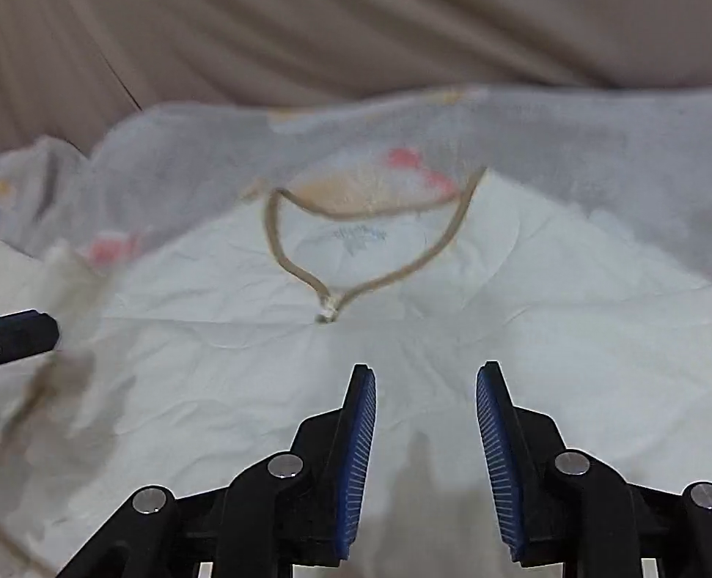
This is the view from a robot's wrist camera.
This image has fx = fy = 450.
Query: how far apart the spot at (x=84, y=473) and the sleeve at (x=676, y=354)
Result: 13.3 inches
Query: Which is farther from the spot the photo was taken from, the spot at (x=203, y=348) or the sleeve at (x=676, y=354)?
Result: the spot at (x=203, y=348)
Query: For this image, is the spot at (x=336, y=66) less than 7.5 inches away from the camera?
Result: no
Query: Now find how far the spot at (x=203, y=348) is from the spot at (x=652, y=315).
Result: 10.7 inches
Query: Is the spot at (x=545, y=49) or the spot at (x=84, y=473) the nearer one?
Result: the spot at (x=84, y=473)
Query: depth of the spot at (x=695, y=47)
Result: 12.1 inches
